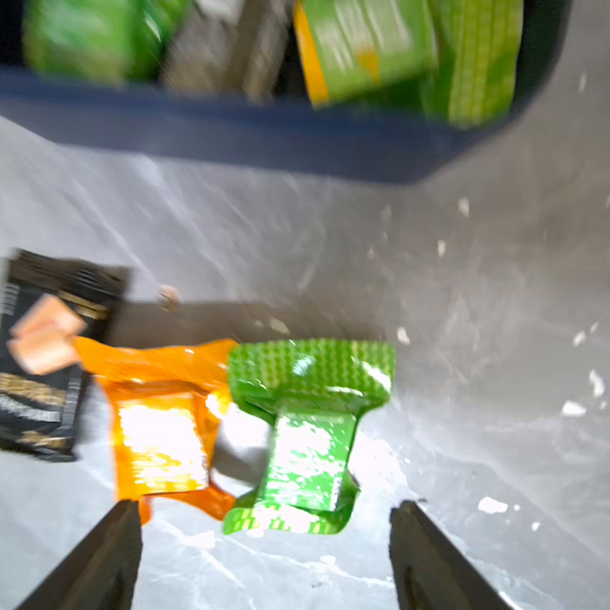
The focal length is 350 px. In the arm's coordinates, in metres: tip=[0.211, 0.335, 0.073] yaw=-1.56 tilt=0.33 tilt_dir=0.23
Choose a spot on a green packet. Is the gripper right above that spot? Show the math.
Green packet: at (309, 386)
Going straight down, the gripper lands at: (270, 429)
Offset right in the picture ≈ 0.017 m
Offset up in the picture ≈ 0.016 m
Picture right, in the arm's axes = (cos(yaw), sin(yaw)) = (cos(-1.56), sin(-1.56)) = (0.011, -1.000)
Picture up, in the arm's axes = (-sin(yaw), cos(yaw)) = (1.000, 0.011)
Move = offset right · picture right + offset up · picture up = 0.017 · (0.011, -1.000) + 0.016 · (1.000, 0.011) = (0.016, -0.017) m
Target = tip + move = (0.211, 0.335) + (0.016, -0.017) = (0.227, 0.318) m
Distance to move = √(0.016² + (-0.017)²) = 0.023 m
Lined up (within 0.02 m)? 0.023 ≥ 0.02, so no
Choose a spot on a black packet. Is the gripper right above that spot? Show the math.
Black packet: at (29, 419)
Going straight down, the gripper lands at: (270, 429)
Offset right in the picture ≈ -0.105 m
Offset up in the picture ≈ 0.000 m
Picture right, in the arm's axes = (cos(yaw), sin(yaw)) = (cos(-1.56), sin(-1.56)) = (0.011, -1.000)
Picture up, in the arm's axes = (-sin(yaw), cos(yaw)) = (1.000, 0.011)
Move = offset right · picture right + offset up · picture up = -0.105 · (0.011, -1.000) + 0.000 · (1.000, 0.011) = (-0.001, 0.105) m
Target = tip + move = (0.211, 0.335) + (-0.001, 0.105) = (0.210, 0.440) m
Distance to move = √((-0.001)² + 0.105²) = 0.105 m
Lined up (within 0.02 m)? 0.105 ≥ 0.02, so no
